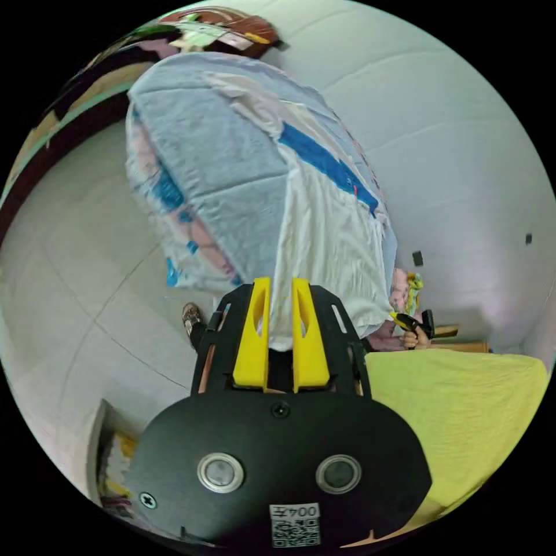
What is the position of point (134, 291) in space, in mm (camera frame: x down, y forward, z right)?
(39, 679, -807)

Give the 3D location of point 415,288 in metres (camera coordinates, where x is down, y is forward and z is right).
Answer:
(0.045, 1.209, 1.238)

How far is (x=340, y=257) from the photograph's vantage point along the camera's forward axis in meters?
0.467

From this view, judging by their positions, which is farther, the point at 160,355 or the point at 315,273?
the point at 160,355

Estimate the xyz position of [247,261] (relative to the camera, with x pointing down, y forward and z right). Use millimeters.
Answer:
(-38, 276, -59)

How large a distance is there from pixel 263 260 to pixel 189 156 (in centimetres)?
24.6

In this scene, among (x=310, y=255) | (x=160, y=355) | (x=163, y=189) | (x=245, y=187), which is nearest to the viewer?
(x=163, y=189)

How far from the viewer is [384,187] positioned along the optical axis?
991 millimetres

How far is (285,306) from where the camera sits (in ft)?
1.021

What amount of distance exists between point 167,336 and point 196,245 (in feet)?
2.692

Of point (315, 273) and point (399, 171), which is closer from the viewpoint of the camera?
point (315, 273)

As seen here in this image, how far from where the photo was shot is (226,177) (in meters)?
0.261

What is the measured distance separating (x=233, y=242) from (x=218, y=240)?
0.025 m

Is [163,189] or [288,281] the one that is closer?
[163,189]

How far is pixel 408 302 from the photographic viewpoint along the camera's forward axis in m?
1.223

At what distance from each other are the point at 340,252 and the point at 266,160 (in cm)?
32.8

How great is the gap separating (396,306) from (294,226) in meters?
1.323

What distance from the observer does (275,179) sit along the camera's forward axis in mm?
333

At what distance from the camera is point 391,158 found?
80.0cm

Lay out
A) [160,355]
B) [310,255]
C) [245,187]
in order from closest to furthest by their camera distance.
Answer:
[245,187]
[310,255]
[160,355]

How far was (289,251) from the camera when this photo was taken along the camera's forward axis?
338mm

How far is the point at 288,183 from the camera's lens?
35.0 centimetres

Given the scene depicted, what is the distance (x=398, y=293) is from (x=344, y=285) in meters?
1.116
